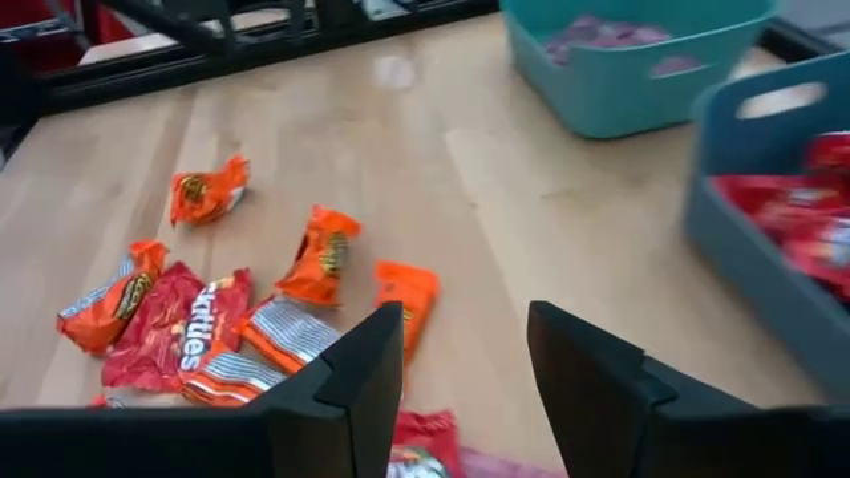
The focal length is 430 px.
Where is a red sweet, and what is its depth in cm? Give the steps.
Pixel: (142, 359)
Edge pixels: (139, 388), (165, 271)
Size in pixels = √((165 - 139)² + (388 - 271)²) = 120 px
True size ≈ 7.3 cm
Depth = focal length · true size / size in pixels = 430 · 7.3 / 120 = 26.2 cm
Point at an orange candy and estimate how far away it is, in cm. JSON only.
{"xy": [308, 284], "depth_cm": 24.4}
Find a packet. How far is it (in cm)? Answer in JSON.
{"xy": [93, 320], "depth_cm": 25.1}
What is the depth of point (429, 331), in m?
0.242
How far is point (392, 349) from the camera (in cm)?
8.6
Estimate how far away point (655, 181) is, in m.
0.296
